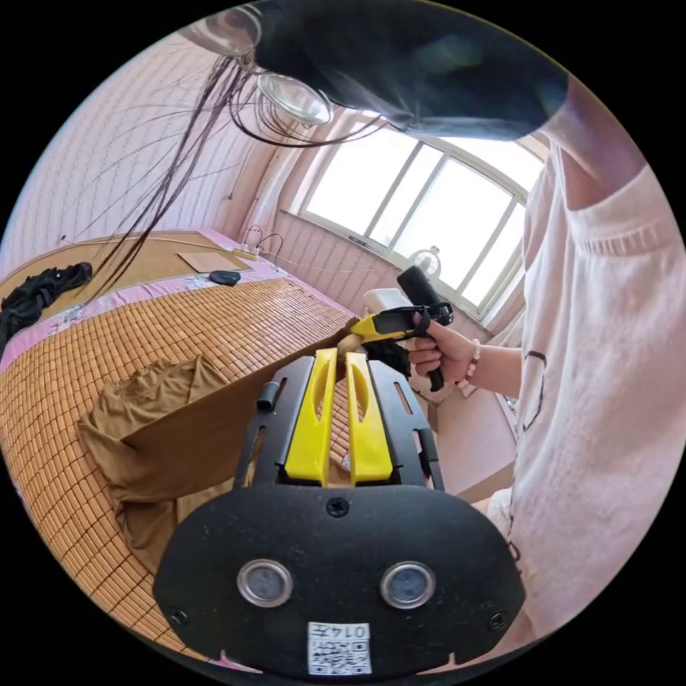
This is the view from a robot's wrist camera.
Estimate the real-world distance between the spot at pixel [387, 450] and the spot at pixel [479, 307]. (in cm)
Roughly 176.7 cm in a straight line.

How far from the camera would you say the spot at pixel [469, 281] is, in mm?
It's about 1362 mm away.

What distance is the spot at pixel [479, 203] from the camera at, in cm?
Roughly 107.9 cm from the viewpoint.

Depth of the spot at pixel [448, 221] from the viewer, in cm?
Close to 123.6 cm.

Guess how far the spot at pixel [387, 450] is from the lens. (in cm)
It's roughly 6.7 cm from the lens.

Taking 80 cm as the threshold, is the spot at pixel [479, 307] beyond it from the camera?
Yes

